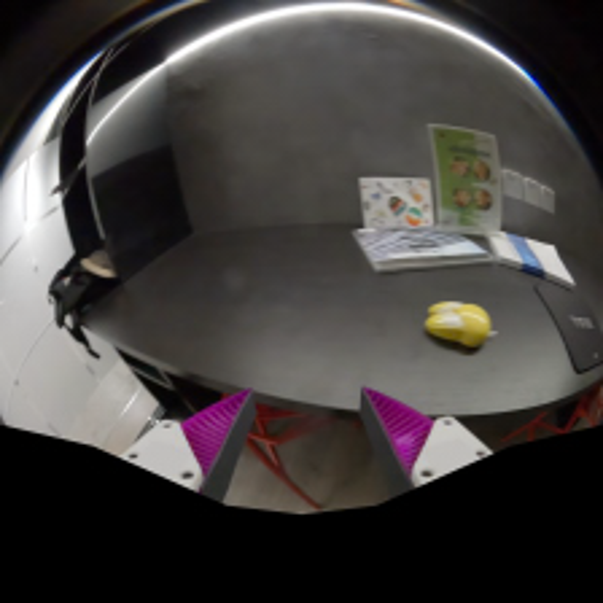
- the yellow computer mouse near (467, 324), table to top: 3.7 cm
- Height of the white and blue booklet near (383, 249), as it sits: 2.2 cm
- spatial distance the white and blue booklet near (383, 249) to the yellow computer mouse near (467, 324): 28.7 cm
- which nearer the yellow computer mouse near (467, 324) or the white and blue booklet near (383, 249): the yellow computer mouse
